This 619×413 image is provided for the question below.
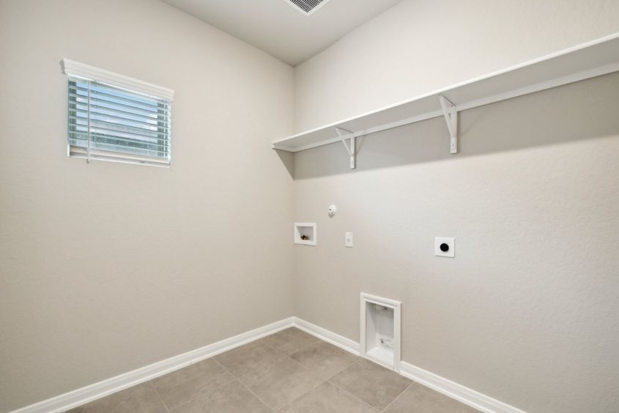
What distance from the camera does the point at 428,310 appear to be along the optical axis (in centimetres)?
195

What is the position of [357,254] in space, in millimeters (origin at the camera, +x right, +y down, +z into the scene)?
(431, 432, 2425)

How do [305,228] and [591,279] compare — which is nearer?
[591,279]

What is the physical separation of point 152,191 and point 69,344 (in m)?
1.11

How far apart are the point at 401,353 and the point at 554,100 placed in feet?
6.27

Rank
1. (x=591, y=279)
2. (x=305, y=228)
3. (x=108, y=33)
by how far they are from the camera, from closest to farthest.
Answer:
(x=591, y=279)
(x=108, y=33)
(x=305, y=228)

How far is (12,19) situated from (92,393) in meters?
2.34

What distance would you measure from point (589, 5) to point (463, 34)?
0.61 m

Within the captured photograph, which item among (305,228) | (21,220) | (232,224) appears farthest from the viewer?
(305,228)

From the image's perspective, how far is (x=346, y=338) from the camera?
249 cm

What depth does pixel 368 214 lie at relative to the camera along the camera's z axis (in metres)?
2.35

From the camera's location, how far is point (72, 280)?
1.77 metres

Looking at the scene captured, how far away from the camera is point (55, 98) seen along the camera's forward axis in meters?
1.74

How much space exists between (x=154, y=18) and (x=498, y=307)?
10.3ft

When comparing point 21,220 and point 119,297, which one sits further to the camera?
point 119,297

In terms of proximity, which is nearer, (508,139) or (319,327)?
(508,139)

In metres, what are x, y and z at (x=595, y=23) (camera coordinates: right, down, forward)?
(1.45, -0.93, 1.39)

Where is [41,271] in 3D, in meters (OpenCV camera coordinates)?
(-1.63, 0.40, 1.68)

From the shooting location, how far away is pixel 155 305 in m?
2.10

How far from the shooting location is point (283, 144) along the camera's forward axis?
9.52 feet

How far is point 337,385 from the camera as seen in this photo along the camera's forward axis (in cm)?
194

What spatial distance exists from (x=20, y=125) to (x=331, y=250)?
2346mm

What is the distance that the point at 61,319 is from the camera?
1728mm
